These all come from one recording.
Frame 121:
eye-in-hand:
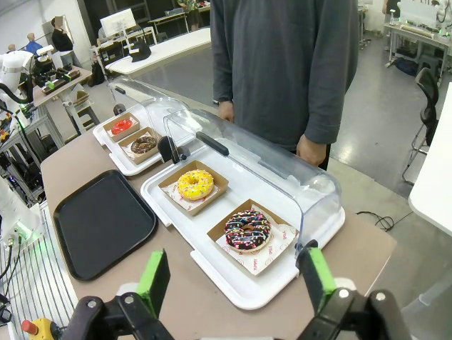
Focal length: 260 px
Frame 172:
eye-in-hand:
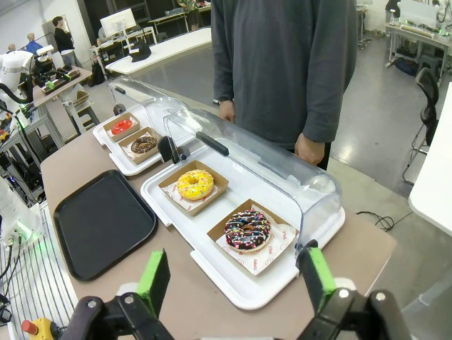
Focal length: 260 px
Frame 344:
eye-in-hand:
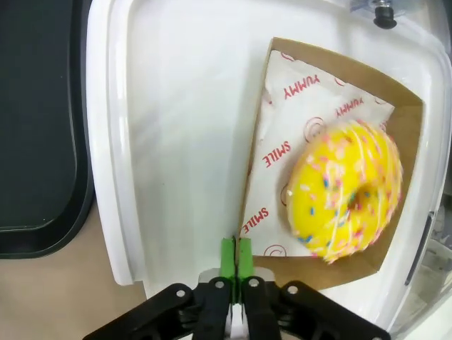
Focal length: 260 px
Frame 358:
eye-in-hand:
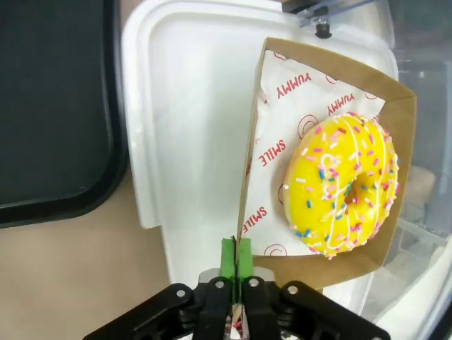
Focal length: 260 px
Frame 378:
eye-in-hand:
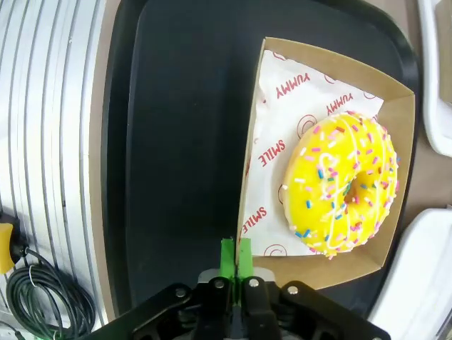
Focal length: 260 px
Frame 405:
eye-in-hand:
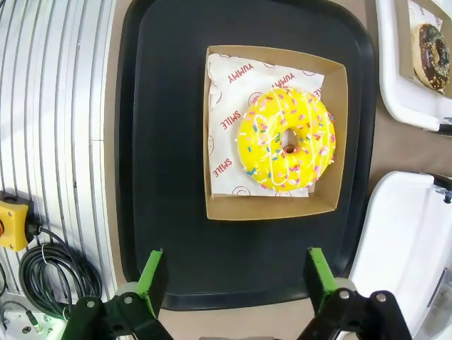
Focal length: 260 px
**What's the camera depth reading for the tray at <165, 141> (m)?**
0.232

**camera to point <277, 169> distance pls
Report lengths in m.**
0.215

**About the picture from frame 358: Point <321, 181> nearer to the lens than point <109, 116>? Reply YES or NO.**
YES

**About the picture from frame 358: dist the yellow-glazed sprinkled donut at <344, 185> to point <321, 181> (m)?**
0.015

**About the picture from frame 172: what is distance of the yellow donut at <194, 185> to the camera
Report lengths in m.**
0.622

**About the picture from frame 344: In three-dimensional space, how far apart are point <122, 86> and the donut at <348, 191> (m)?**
0.127

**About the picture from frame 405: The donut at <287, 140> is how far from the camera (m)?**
0.233

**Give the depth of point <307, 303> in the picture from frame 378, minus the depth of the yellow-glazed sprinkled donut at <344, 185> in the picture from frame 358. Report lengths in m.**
-0.041

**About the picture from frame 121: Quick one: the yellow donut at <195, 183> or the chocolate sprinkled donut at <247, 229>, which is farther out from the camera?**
yellow donut

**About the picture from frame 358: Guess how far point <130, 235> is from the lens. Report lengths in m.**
0.210

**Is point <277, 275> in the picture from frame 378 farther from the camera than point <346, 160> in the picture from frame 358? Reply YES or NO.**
YES

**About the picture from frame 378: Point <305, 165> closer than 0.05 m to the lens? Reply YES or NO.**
NO

